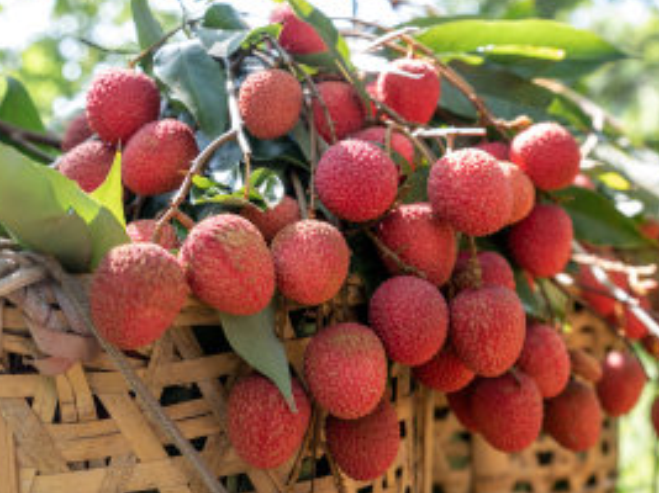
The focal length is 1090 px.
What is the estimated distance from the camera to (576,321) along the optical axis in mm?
746

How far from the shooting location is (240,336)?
16.5 inches

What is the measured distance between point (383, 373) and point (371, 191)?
0.07 m

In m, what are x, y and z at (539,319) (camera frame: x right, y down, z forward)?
(0.12, 0.04, 0.60)

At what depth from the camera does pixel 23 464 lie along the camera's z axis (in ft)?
1.39

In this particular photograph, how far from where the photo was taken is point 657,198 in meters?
0.70

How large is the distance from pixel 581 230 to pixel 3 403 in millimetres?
363

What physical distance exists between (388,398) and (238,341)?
11cm

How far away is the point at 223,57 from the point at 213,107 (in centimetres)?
4

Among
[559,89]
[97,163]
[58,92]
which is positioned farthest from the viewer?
[58,92]

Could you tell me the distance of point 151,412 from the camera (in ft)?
1.41

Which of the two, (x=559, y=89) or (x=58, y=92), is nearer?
(x=559, y=89)

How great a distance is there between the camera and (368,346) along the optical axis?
0.44 metres

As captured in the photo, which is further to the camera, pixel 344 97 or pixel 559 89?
pixel 559 89

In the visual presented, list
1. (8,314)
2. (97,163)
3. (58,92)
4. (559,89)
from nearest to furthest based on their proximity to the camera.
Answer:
(8,314) < (97,163) < (559,89) < (58,92)

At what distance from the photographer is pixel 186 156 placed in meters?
0.48

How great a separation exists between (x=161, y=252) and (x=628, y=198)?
374 mm

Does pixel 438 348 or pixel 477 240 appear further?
pixel 477 240

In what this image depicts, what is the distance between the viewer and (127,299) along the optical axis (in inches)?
14.7

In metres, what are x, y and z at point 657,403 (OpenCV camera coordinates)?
(0.23, 0.11, 0.74)

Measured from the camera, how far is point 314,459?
1.54 ft

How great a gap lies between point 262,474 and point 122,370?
0.08 m

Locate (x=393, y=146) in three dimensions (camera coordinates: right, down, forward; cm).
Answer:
(3, -5, 51)
